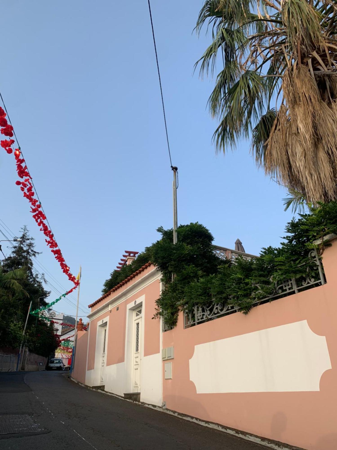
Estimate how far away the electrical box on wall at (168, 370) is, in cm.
796.9
